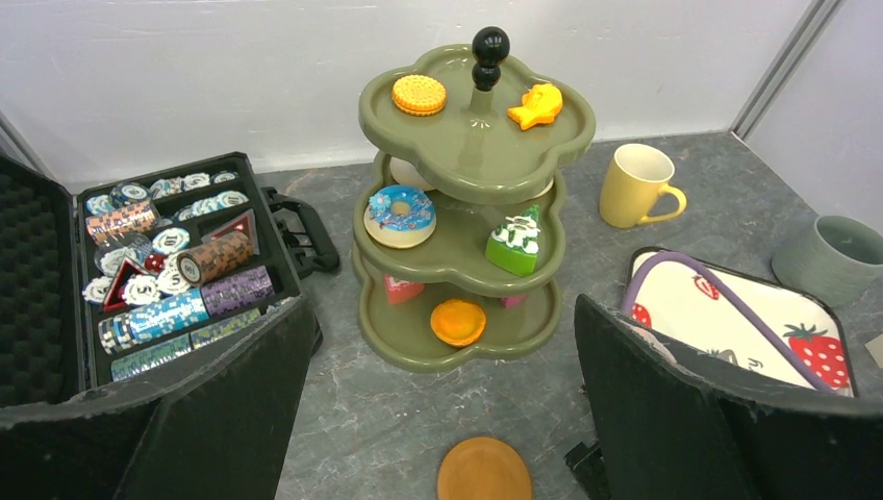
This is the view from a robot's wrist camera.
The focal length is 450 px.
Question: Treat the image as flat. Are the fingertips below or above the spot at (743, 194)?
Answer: below

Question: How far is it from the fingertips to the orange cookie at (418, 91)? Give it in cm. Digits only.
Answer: 29.1

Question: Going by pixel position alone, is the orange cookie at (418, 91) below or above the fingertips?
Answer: above

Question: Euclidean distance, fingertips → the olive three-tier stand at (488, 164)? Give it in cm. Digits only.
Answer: 22.6

